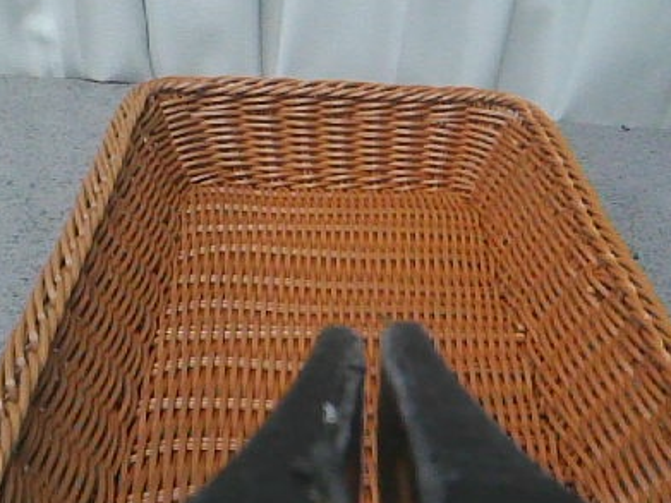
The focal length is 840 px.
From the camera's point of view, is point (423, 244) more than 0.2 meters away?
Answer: yes
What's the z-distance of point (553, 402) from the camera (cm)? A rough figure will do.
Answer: 36 centimeters
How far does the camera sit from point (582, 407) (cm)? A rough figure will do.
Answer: 34 centimeters
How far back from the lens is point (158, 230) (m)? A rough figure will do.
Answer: 0.43 meters
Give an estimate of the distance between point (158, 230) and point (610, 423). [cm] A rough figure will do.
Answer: 23 centimeters
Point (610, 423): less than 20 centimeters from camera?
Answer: no
